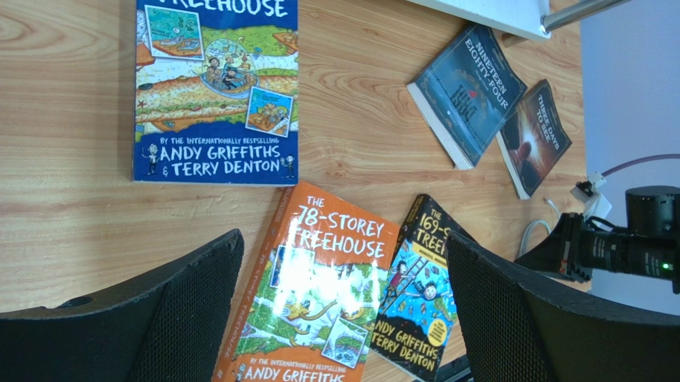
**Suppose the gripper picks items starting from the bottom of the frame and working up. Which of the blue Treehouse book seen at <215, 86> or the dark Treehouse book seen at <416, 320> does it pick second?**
the blue Treehouse book

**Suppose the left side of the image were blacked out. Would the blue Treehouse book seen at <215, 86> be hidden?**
yes

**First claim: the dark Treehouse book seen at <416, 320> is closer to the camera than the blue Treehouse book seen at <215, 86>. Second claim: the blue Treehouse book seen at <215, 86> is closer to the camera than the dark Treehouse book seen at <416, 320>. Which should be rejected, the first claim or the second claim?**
the first claim

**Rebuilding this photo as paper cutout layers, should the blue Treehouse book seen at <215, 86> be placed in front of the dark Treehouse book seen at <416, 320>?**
yes

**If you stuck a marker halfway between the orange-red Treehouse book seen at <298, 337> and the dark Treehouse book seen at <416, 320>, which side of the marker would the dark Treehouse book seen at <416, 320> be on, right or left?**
right

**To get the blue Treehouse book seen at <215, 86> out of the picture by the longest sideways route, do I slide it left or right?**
right

